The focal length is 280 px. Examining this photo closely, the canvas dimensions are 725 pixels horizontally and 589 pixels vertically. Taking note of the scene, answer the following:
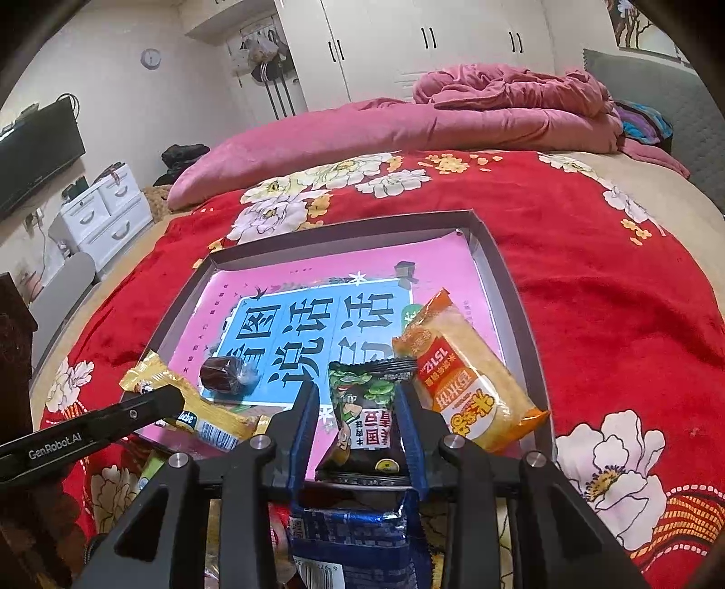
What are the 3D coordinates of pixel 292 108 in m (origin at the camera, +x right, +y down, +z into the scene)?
(-0.757, -2.370, 2.447)

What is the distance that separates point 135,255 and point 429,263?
2.320 feet

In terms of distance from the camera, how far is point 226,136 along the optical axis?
2.25 m

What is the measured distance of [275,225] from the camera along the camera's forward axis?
365 mm

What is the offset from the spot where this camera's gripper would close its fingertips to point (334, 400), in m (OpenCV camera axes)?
(-0.014, 0.008, 0.013)

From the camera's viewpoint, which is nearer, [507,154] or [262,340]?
[262,340]

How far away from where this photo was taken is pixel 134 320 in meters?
0.29

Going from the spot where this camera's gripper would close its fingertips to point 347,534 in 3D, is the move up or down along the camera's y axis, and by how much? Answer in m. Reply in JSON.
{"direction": "down", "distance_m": 0.052}

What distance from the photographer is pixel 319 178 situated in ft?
1.50

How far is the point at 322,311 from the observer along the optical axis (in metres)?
0.23

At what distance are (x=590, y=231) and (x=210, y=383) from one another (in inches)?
14.78

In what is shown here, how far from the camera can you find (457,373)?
131mm

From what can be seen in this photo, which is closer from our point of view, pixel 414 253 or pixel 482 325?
pixel 482 325

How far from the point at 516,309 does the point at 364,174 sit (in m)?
0.35

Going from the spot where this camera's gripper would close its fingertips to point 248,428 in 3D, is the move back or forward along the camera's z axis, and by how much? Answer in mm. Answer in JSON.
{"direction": "forward", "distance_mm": 20}

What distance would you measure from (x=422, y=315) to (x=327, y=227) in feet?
0.51

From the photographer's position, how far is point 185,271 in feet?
1.14

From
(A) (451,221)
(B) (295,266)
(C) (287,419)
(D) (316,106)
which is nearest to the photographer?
(C) (287,419)

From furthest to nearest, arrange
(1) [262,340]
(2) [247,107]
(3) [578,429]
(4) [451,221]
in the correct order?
(2) [247,107]
(4) [451,221]
(1) [262,340]
(3) [578,429]

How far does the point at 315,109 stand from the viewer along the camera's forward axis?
2.00 metres

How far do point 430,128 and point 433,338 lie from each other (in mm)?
545

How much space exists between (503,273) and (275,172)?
54.8 cm

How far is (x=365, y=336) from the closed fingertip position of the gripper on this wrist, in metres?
0.07

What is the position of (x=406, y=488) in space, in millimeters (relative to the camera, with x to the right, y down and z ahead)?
(19, 71, 98)

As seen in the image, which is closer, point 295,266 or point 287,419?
point 287,419

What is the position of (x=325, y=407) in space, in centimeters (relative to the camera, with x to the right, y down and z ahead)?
(-2.1, 5.7, 16.7)

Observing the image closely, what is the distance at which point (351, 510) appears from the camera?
0.10 meters
